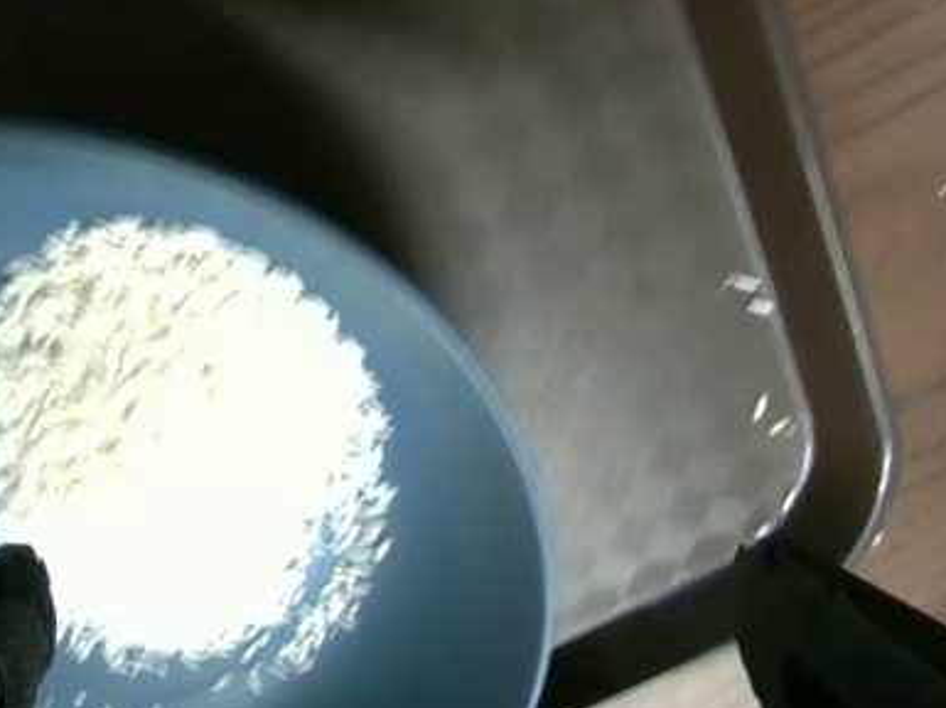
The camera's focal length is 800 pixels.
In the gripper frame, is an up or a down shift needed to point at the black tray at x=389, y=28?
up
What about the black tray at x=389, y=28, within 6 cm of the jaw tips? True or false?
false
